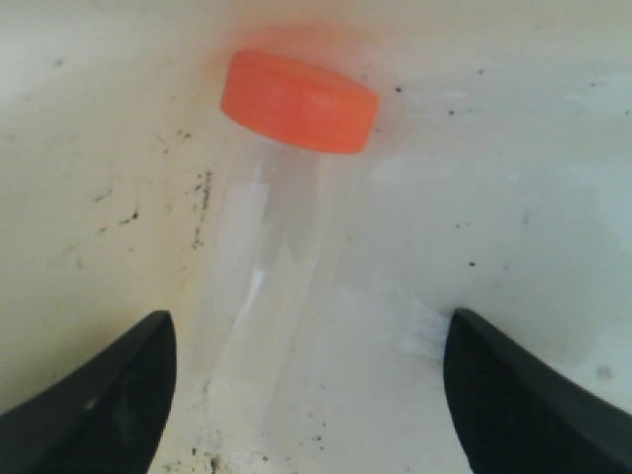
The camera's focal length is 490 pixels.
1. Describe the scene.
A clear tube with an orange-red cap lies on a pale, whitish surface scattered with small dark specks. Two dark gripper fingers reach in from the bottom of the view, one on each side of the tube. The picture is somewhat blurry.
2. What's the straight distance from the surface at (172,292) over to the orange-red cap at (299,101)?
7.4 centimetres
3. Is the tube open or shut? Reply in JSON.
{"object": "tube", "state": "shut"}
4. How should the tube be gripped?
Gently, around its body.
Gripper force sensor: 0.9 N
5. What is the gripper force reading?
0.9 N
